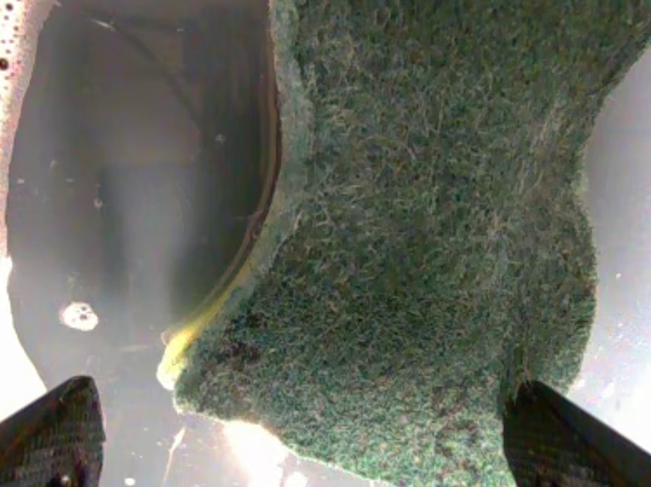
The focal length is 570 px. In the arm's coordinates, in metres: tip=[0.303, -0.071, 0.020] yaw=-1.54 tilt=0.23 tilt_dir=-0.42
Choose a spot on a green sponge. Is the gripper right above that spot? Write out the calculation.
Green sponge: at (443, 194)
Where the gripper would land: (302, 409)
Offset right in the picture ~ 0.020 m
Offset up in the picture ~ 0.037 m
Picture right, in the arm's axes = (cos(yaw), sin(yaw)) = (cos(-1.54), sin(-1.54)) = (0.031, -1.000)
Picture up, in the arm's axes = (-sin(yaw), cos(yaw)) = (1.000, 0.031)
Move = offset right * picture right + offset up * picture up = 0.020 * (0.031, -1.000) + 0.037 * (1.000, 0.031) = (0.038, -0.019) m
Goal = tip + move = (0.303, -0.071) + (0.038, -0.019) = (0.341, -0.090) m
Length of the move = sqrt(0.038**2 + (-0.019)**2) = 0.042 m
Lined up (within 0.02 m)? 0.042 >= 0.02, so no
